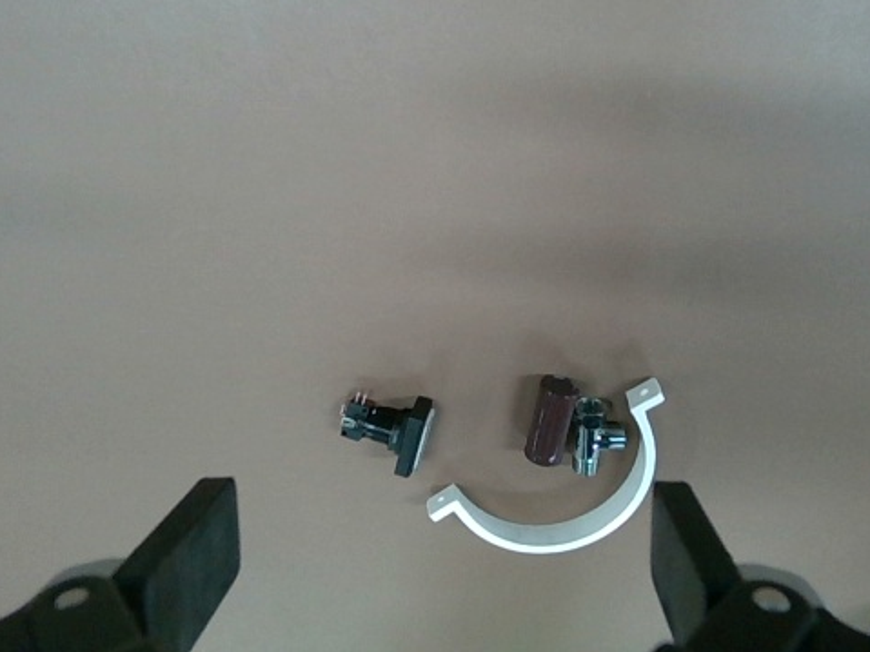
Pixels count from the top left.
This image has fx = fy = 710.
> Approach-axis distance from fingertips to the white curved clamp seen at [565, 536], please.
37.2 centimeters
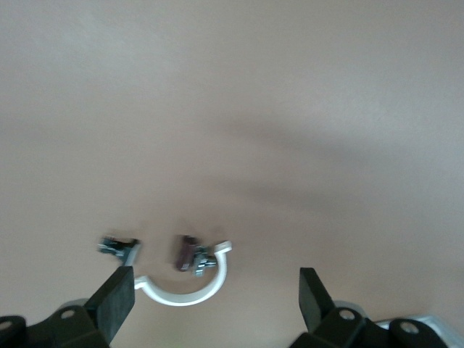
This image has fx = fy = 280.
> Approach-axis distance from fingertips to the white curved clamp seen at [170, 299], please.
36.6 centimeters
